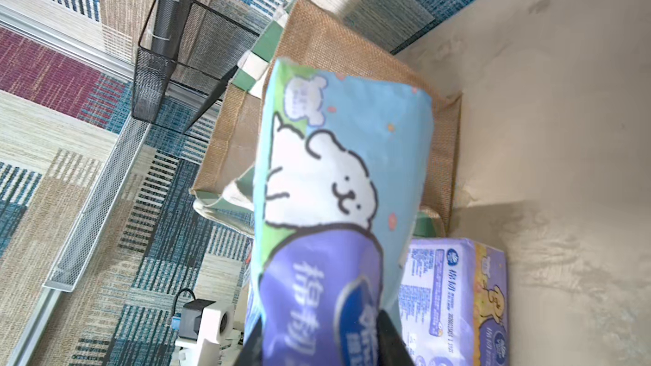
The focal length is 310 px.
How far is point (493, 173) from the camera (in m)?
0.325
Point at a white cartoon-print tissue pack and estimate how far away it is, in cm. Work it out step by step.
Location: (345, 129)
Opposite edges: (255, 242), (404, 263)
Size in pixels = √((404 − 255)² + (263 − 242)²) = 150 px
Actual size ≈ 3.9 cm
Distance = focal length × actual size ÷ size in pixels = 310 × 3.9 ÷ 150 = 8.1 cm
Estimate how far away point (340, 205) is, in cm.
7.3
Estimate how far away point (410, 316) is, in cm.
27.8
